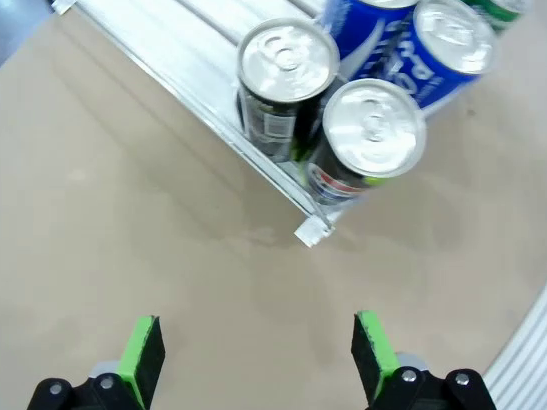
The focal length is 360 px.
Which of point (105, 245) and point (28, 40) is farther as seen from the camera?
point (28, 40)

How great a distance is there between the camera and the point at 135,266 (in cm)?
28.2

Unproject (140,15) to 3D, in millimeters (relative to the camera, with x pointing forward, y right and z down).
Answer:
(304, -129, -188)

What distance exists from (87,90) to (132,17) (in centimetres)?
8.6

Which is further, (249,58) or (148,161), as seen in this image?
(148,161)

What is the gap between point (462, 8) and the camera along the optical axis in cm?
16.4

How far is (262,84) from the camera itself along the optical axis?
0.175 meters

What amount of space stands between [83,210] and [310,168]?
0.199 metres

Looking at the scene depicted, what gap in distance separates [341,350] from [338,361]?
1.0 centimetres

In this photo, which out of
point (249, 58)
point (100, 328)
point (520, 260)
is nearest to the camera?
point (249, 58)

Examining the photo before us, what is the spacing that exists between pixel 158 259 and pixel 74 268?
0.264 feet

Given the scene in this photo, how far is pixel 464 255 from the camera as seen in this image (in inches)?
11.60

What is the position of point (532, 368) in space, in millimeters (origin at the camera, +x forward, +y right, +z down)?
(280, 275, 170)

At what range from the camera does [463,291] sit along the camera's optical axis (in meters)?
0.291

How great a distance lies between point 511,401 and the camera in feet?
0.903

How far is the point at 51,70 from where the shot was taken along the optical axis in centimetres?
30.1

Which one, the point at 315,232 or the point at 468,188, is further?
the point at 468,188

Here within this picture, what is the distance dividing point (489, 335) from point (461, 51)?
0.263 m

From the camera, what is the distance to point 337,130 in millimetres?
172

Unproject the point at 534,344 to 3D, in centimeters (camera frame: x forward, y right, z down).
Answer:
(28.4, 27.3, 14.3)

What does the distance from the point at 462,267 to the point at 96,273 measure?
324 mm

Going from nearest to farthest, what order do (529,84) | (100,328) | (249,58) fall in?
(249,58) → (100,328) → (529,84)

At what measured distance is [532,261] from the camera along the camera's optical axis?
0.974ft
